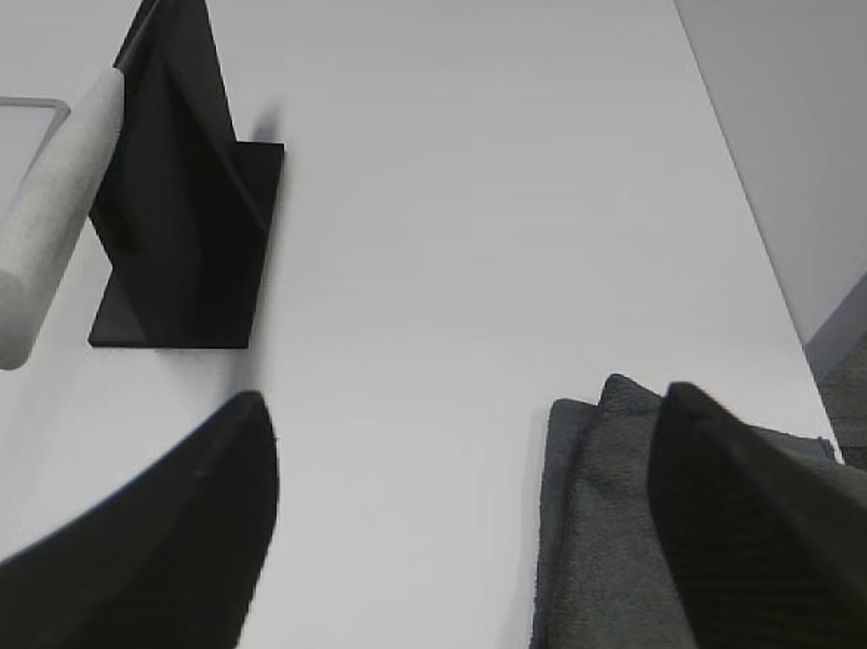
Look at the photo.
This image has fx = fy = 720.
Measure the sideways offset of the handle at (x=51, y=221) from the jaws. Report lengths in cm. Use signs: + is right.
-13.2
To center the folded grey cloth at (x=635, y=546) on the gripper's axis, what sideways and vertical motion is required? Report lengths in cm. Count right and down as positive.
7.6, 16.2
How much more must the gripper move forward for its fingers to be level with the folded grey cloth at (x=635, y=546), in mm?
147
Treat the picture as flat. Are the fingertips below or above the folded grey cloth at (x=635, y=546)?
above
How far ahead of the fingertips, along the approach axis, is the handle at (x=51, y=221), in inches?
5.0
